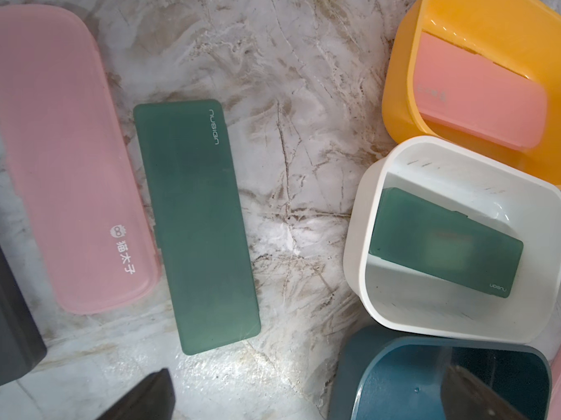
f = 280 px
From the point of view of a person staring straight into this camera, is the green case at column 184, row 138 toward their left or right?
right

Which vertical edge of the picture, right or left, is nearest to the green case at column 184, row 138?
left

